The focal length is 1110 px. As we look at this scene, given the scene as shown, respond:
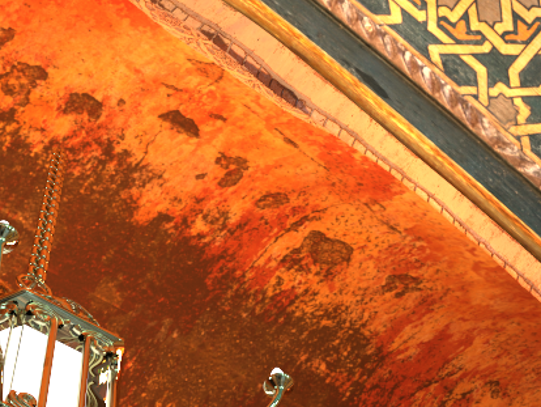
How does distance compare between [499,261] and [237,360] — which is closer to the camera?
[499,261]

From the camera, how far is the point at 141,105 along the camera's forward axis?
13.8 ft

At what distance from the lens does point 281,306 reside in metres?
4.73

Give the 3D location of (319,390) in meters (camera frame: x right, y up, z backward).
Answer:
(0.23, -0.81, -4.87)

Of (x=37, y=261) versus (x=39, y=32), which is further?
(x=39, y=32)

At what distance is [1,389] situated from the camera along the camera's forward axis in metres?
2.35

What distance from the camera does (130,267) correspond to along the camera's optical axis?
457 centimetres

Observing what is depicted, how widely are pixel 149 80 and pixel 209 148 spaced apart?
352 millimetres

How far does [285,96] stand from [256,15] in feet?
0.82

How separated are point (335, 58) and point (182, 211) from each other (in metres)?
1.34

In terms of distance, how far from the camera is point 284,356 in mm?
4808

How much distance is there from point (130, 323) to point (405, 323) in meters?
1.12

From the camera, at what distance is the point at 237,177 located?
438 centimetres

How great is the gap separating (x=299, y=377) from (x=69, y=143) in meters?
1.37

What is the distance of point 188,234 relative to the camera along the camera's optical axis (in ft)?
14.9

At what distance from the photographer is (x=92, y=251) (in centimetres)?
452

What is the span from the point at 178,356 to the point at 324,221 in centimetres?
81

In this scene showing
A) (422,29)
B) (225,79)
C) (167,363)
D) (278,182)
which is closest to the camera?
(422,29)

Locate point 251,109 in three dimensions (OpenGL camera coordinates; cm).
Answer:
(-6, 33, -403)

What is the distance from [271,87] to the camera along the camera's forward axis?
3.41 metres

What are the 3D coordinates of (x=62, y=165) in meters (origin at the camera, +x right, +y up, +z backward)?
(-0.68, 0.12, -4.04)

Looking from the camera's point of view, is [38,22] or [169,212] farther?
[169,212]

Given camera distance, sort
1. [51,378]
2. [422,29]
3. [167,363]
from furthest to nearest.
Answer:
[167,363] → [422,29] → [51,378]
